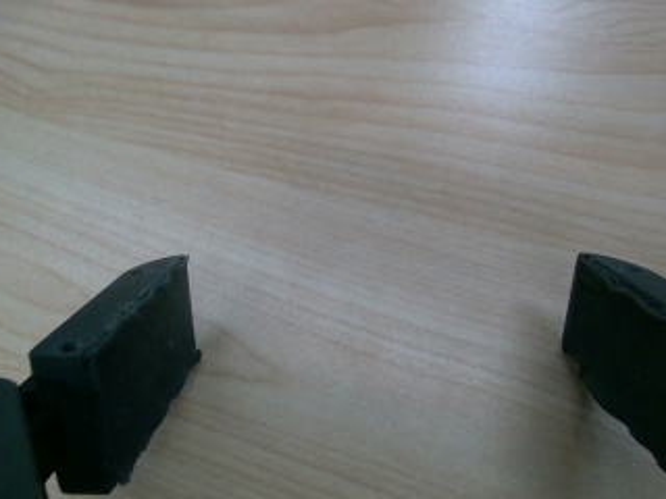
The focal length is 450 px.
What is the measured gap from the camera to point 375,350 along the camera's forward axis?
0.336 feet

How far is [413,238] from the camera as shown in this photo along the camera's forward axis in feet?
0.380

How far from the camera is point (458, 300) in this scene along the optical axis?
107mm

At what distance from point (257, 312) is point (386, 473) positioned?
45 mm

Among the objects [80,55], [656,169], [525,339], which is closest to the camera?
[525,339]

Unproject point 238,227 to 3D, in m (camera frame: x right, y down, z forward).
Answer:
(-0.025, -0.006, 0.119)

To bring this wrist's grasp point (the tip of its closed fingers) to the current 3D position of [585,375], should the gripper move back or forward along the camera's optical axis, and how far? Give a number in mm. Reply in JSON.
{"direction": "back", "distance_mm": 20}

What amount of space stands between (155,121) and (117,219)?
3.5 centimetres

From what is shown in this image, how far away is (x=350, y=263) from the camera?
11.3 cm

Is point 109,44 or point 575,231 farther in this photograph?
point 109,44

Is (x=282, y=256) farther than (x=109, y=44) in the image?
No

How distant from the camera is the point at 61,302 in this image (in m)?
0.110

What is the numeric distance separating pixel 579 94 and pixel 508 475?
0.374 feet

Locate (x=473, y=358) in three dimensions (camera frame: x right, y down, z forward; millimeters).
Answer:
(31, 24, 101)

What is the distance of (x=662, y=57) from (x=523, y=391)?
0.415 ft

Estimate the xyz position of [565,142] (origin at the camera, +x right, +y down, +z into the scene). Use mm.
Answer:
(68, -31, 130)

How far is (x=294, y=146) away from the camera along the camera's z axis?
0.132 metres

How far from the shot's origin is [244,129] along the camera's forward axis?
13.5 cm

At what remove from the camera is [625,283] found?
7.3cm

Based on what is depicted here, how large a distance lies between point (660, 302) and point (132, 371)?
8.0cm

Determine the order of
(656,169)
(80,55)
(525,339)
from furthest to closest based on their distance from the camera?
(80,55), (656,169), (525,339)

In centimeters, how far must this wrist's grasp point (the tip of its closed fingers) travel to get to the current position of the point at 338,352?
2.2

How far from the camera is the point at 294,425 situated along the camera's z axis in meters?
0.095

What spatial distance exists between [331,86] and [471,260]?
0.236 ft

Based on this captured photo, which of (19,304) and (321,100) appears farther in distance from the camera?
(321,100)

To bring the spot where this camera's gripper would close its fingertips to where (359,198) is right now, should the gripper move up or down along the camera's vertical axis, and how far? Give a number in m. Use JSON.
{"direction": "up", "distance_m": 0.020}

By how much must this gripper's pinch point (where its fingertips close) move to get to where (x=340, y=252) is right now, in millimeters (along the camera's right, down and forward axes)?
(-9, -6, 2)
